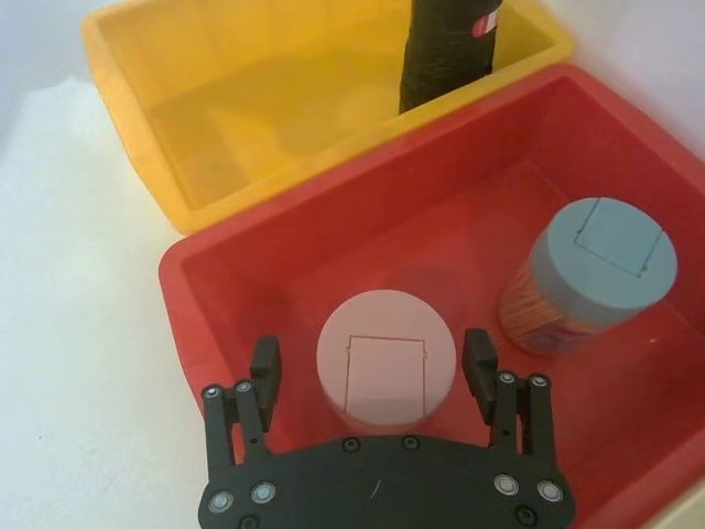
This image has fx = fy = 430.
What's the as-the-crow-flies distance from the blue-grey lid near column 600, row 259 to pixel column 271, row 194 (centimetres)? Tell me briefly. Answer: Roughly 14.0 centimeters.
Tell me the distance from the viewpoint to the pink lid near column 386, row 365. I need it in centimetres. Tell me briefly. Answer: 14.9 centimeters.
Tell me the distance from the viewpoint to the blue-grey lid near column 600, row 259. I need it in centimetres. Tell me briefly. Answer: About 16.4 centimeters from the camera.
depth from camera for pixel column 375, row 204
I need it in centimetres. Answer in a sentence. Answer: I'd say 23.2 centimeters.
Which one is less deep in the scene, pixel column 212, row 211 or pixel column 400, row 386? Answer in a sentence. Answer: Pixel column 400, row 386 is closer.
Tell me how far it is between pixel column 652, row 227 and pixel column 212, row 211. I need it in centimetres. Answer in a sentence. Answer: It's about 18.4 centimeters.
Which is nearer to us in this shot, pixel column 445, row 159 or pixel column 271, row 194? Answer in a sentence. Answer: Pixel column 271, row 194 is closer to the camera.
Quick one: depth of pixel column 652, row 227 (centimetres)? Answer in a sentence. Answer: It's roughly 16.8 centimeters from the lens.
